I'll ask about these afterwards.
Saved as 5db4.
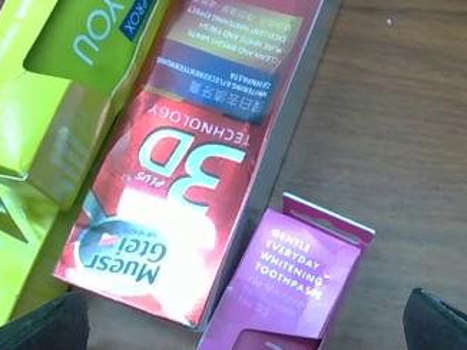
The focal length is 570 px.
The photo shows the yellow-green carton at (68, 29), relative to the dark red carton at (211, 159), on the left.
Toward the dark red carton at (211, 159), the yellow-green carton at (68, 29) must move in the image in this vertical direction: down.
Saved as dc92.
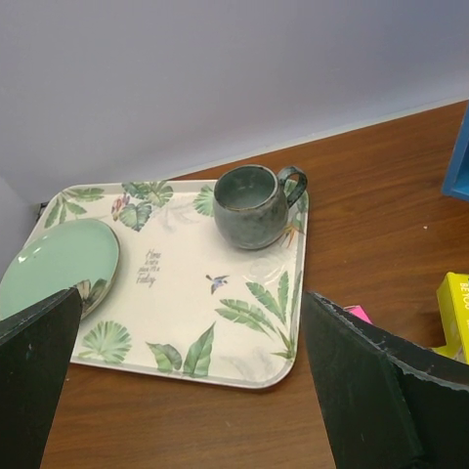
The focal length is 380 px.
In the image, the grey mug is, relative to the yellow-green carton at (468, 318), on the left.
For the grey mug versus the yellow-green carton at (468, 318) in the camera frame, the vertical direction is up.
